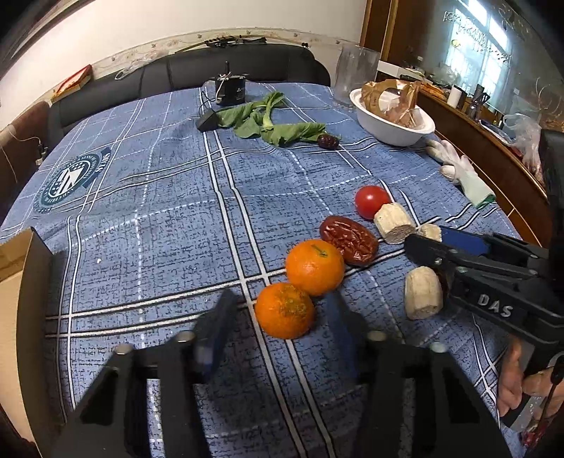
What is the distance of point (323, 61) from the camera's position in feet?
3.519

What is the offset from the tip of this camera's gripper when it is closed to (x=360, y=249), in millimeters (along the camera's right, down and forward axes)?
(53, -26, 6)

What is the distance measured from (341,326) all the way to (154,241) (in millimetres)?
140

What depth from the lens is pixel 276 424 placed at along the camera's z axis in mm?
82

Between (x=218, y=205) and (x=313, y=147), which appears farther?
(x=313, y=147)

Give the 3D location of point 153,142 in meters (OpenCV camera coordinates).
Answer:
(-0.178, -0.132, 0.243)

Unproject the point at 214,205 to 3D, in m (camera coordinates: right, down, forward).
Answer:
(-0.054, -0.026, 0.170)

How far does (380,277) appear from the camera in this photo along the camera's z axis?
143mm

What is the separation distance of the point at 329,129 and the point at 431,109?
2.042ft

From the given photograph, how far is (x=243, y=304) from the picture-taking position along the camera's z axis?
0.126 meters

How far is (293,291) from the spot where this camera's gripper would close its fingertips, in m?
0.023

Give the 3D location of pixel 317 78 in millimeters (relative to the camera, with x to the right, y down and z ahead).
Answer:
(208, -912, 991)

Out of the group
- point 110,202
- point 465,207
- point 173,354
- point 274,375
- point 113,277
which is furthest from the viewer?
point 465,207

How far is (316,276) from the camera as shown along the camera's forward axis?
0.118 metres

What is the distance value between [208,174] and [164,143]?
112 mm

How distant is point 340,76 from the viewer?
0.354 m

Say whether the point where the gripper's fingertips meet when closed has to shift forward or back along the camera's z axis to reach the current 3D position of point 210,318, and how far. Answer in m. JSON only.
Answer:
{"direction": "back", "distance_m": 0.038}

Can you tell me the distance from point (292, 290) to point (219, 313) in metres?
0.039

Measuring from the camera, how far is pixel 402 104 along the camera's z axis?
0.251m

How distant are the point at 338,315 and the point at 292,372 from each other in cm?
4.4

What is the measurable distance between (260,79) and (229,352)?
49.17 inches

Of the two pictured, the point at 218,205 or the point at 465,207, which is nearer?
the point at 218,205

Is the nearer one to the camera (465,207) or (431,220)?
(431,220)

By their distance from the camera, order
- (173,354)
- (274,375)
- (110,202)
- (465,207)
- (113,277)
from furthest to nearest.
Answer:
(465,207)
(110,202)
(113,277)
(274,375)
(173,354)

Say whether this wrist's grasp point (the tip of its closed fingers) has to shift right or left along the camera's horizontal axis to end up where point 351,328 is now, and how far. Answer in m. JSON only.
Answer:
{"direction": "right", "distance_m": 0.029}

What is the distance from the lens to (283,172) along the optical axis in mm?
201

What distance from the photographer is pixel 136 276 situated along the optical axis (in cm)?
12.7
